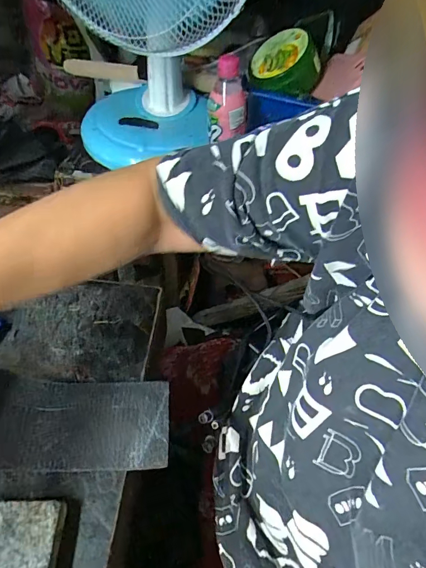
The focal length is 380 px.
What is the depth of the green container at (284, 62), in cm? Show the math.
Edges: (249, 65), (321, 65)
Physical span ~ 11.4 cm
Apparent span = 321 - 249 = 72 px
Distance from the camera = focal length * physical span / apparent span = 380 * 11.4 / 72 = 60.2 cm
